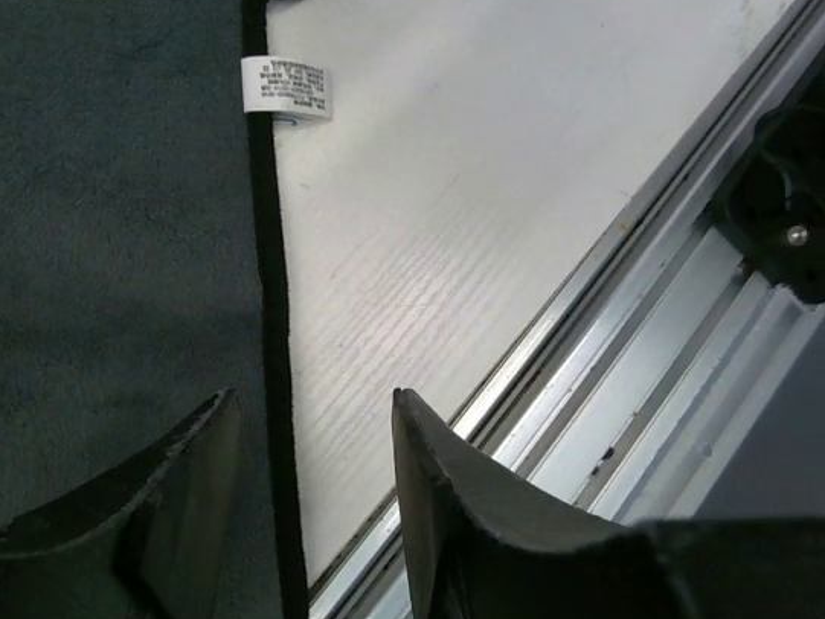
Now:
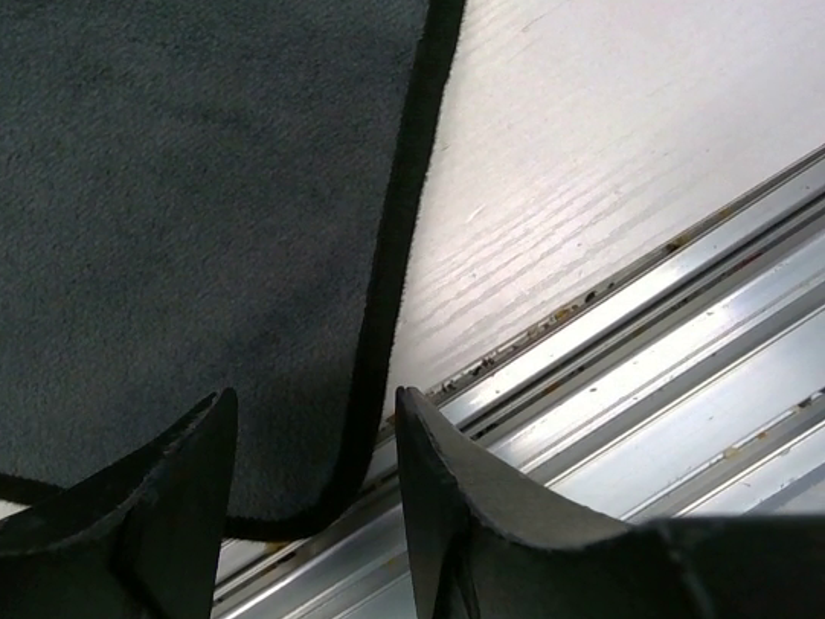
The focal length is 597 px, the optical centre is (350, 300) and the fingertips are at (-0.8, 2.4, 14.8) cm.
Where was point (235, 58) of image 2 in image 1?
[128, 356]
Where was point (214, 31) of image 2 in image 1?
[107, 340]
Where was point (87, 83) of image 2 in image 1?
[15, 407]
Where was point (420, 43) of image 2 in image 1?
[262, 312]
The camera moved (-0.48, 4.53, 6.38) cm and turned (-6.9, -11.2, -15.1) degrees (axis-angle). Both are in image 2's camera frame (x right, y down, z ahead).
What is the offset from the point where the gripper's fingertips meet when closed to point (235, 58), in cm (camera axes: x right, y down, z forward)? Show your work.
Same point in image 1: (128, 356)
Lens distortion: small
With the camera's turn undone = (128, 356) rotated by (6.9, 11.2, 15.1) degrees = (255, 242)
Shift in y = 242 - 58 = 184 px
Pixels from centre = 242 - 300 = -58 px
Depth = (focal length * move down - pixels from centre * move ahead) / shift = (597 * 4.53 - (-58) * 6.38) / 184 = (2704.41 - (-370.04)) / 184 = 3074.45 / 184 = 16.7 cm
Right of the camera = (x - centre x) * depth / focal length = (235 - 350) * 16.7 / 597 = -3.2 cm
Down from the camera = (y - centre y) * depth / focal length = (58 - 300) * 16.7 / 597 = -6.8 cm
From the fingertips = (right, down, depth) - fingertips = (-3.2, -6.8, 16.7) - (-0.8, 2.4, 14.8) = (-2.4, -9.2, 1.9) cm
If I closed now, would that point be between the fingertips? no
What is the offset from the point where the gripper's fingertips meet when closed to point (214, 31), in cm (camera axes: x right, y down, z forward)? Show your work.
Same point in image 1: (107, 340)
Lens distortion: small
With the camera's turn undone = (107, 340) rotated by (6.9, 11.2, 15.1) degrees = (240, 222)
Shift in y = 222 - 31 = 191 px
Pixels from centre = 222 - 300 = -78 px
Depth = (focal length * move down - pixels from centre * move ahead) / shift = (597 * 4.53 - (-78) * 6.38) / 191 = (2704.41 - (-497.64)) / 191 = 3202.05 / 191 = 16.8 cm
Right of the camera = (x - centre x) * depth / focal length = (214 - 350) * 16.8 / 597 = -3.8 cm
Down from the camera = (y - centre y) * depth / focal length = (31 - 300) * 16.8 / 597 = -7.6 cm
From the fingertips = (right, down, depth) - fingertips = (-3.8, -7.6, 16.8) - (-0.8, 2.4, 14.8) = (-3.0, -10.0, 2.0) cm
If I closed now, would that point be between the fingertips? no
